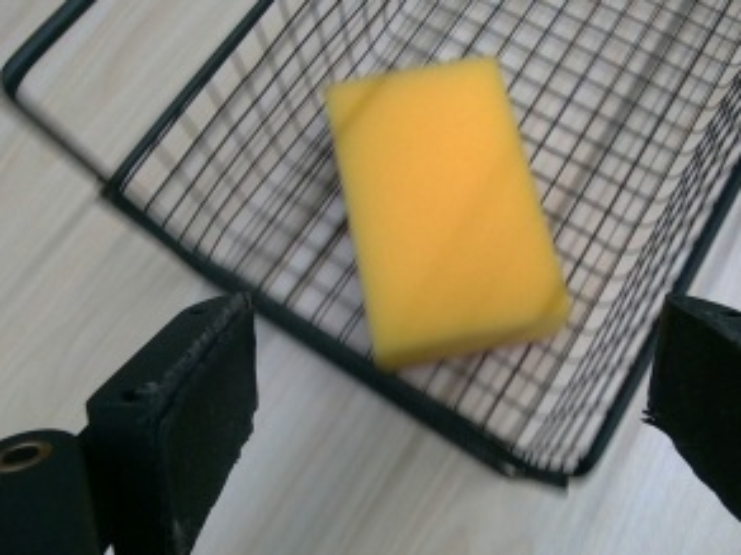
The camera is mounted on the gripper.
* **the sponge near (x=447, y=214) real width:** 2.6 inches
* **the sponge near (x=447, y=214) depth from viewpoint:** 7.5 inches
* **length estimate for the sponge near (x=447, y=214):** 4.3 inches
